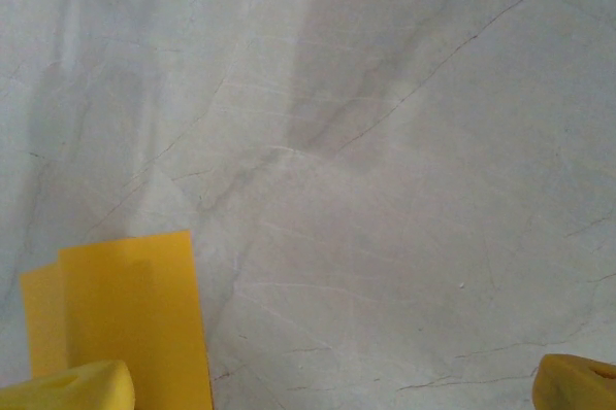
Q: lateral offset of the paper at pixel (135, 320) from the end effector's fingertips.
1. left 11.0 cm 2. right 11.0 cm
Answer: 1.
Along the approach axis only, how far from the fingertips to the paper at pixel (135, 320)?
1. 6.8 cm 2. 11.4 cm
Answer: 2.
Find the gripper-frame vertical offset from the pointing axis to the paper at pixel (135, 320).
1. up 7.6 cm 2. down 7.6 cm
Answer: 2.
